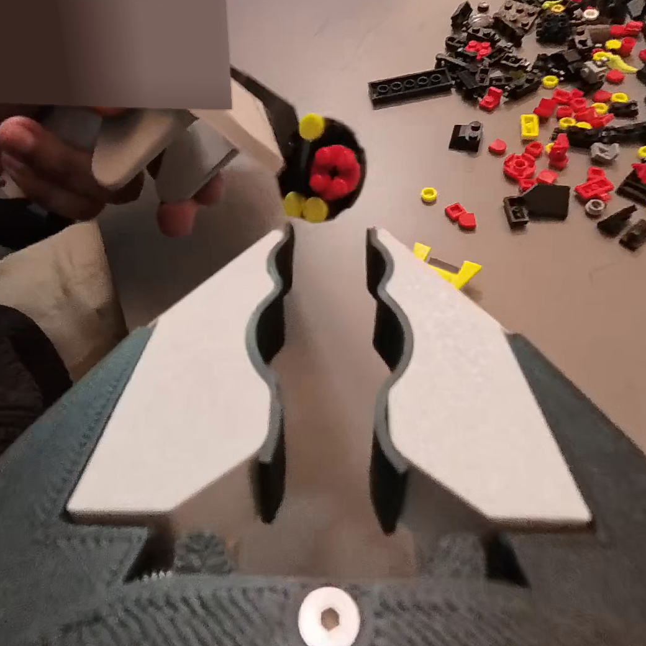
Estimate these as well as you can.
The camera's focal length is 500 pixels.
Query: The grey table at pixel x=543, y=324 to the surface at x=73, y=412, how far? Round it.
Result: ~19 cm.
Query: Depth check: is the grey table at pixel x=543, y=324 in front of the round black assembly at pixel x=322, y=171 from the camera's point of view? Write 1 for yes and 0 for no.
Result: 0
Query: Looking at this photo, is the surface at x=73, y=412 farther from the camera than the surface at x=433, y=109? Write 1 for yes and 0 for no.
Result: 0
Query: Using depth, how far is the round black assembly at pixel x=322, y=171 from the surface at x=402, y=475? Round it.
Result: ~10 cm.
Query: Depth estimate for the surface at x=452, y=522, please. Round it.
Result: ~7 cm.
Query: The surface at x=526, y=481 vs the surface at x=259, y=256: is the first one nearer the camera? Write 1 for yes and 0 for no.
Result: 1
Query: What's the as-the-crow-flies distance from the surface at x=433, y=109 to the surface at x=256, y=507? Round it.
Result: ~27 cm.
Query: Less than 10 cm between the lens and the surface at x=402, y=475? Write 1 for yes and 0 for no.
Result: 1
